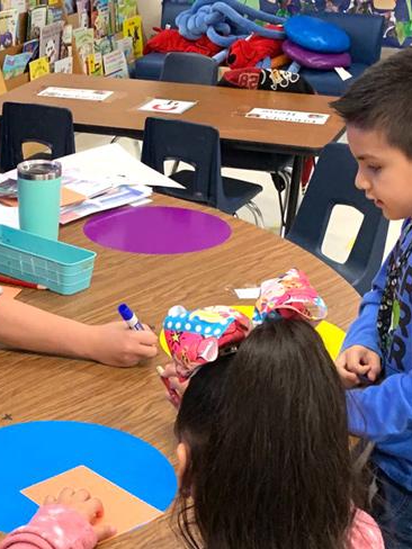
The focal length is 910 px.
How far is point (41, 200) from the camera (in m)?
1.954
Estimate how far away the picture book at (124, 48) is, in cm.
696.5
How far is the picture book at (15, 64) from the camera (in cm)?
558.6
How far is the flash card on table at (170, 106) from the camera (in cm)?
371.3
